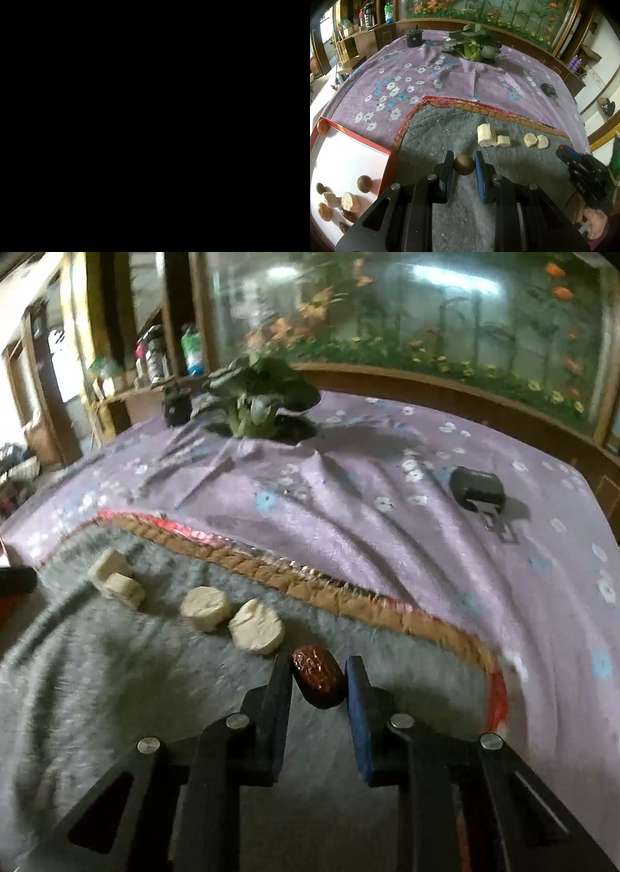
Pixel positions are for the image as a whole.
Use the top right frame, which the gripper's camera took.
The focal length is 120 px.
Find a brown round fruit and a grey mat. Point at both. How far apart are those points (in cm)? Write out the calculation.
Brown round fruit: at (464, 165), depth ≈ 11.0 cm
Grey mat: at (430, 139), depth ≈ 17.6 cm
Gap in the image plane ≈ 5.4 cm
Depth gap = 17.6 - 11.0 = 6.6 cm
Total distance = sqrt(gap in the image plane^2 + depth gap^2) = sqrt(5.4^2 + 6.6^2) = 8.5 cm
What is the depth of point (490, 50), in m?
0.262
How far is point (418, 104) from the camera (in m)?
0.201
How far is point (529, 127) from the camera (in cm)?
21.7
